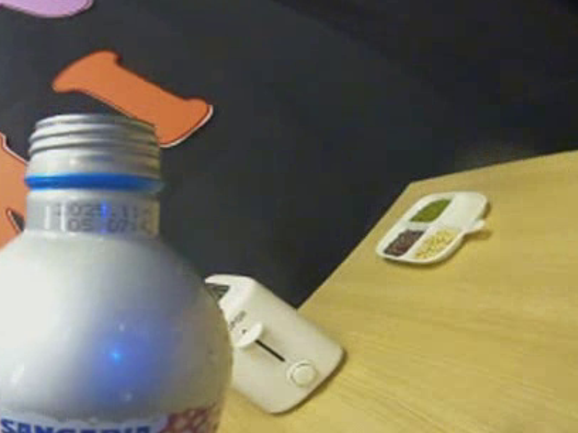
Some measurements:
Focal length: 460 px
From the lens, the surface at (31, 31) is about 27.1 inches away.
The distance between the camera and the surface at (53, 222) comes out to 3.1 inches.
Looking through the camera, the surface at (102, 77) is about 28.8 inches away.
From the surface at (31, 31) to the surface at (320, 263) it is 27.3 inches.
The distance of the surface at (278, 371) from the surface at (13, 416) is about 17.6 inches.
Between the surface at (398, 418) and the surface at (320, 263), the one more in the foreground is the surface at (398, 418).
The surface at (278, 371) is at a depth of 18.9 inches.
